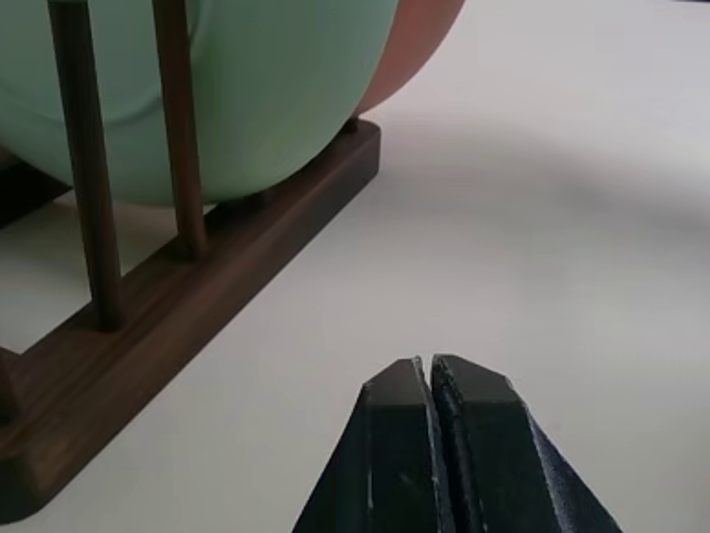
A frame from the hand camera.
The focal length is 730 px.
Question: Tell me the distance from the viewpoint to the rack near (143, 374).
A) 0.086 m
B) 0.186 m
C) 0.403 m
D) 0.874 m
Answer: B)

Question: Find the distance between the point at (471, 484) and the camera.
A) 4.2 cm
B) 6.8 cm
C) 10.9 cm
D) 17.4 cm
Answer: B)

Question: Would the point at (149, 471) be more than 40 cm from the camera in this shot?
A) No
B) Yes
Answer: A)

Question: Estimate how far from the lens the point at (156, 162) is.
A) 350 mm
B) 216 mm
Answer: B)

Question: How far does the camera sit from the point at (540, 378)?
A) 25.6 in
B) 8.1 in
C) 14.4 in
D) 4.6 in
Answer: B)

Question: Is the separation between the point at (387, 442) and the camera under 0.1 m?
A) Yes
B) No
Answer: A)

